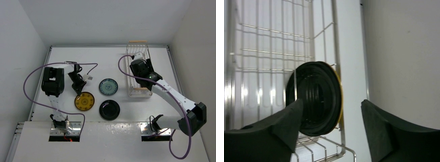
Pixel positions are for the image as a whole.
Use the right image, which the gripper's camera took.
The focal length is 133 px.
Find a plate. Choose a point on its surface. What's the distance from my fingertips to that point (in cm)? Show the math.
Where the fingertips would meet: pixel (332, 102), depth ≈ 14.9 cm
Plate: pixel (319, 99), depth ≈ 28.1 cm
Forward = object depth - fingertip depth = 28.1 - 14.9 = 13.2 cm
Right of the fingertips ≈ -3.0 cm
Down from the fingertips ≈ 1.4 cm
Total distance = sqrt(forward^2 + right^2 + down^2) = sqrt(13.2^2 + (-3.0)^2 + 1.4^2) = 13.6 cm
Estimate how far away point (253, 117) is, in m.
0.28
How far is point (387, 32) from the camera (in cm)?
50.3
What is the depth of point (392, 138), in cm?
6.9
